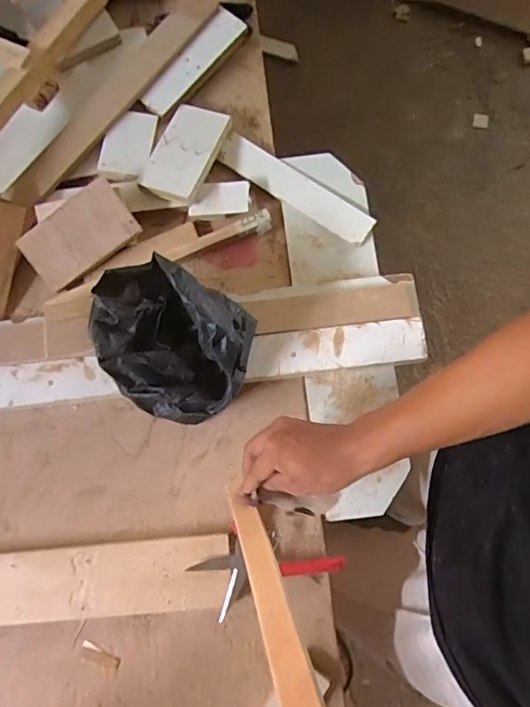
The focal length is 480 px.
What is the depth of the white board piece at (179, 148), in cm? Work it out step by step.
Edge pixels: (208, 110), (162, 198)
Actual size ~ 13.6 cm
Apparent size = sqrt((208 - 162)**2 + (198 - 110)**2) = 99 px
Distance from the camera = focal length * actual size / apparent size = 480 * 13.6 / 99 = 65.9 cm
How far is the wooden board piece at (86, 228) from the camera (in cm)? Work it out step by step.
Edge pixels: (32, 268), (123, 202)
Actual size ~ 14.8 cm
Apparent size = sqrt((123 - 32)**2 + (268 - 202)**2) = 112 px
Distance from the camera = focal length * actual size / apparent size = 480 * 14.8 / 112 = 63.4 cm
